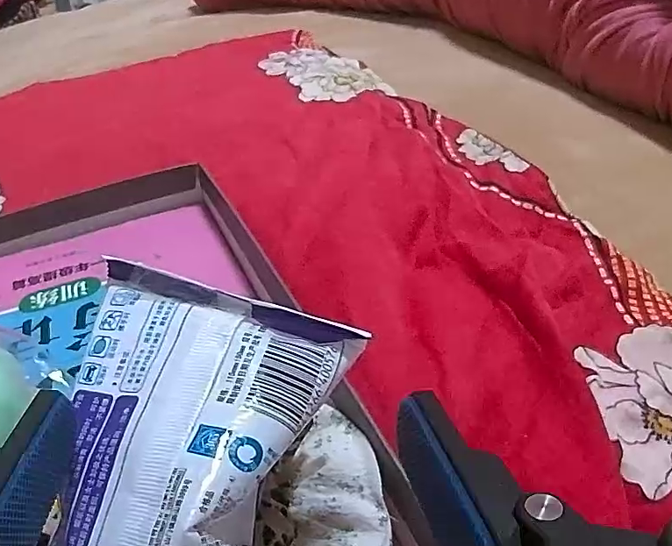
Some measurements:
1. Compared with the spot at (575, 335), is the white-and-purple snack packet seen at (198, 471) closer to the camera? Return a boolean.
True
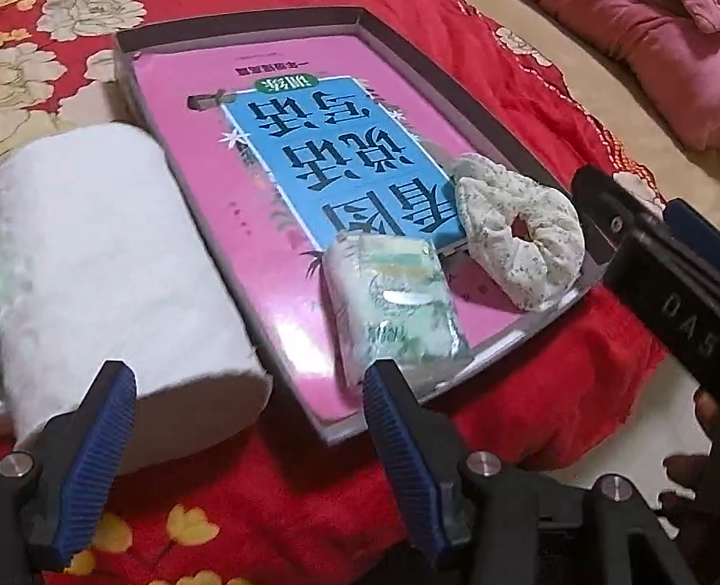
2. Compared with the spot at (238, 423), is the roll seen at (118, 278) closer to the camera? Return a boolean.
True
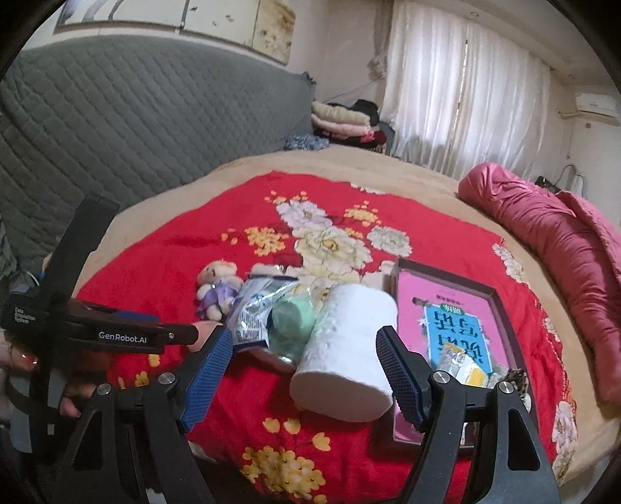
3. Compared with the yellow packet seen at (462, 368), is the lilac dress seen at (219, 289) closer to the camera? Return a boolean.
False
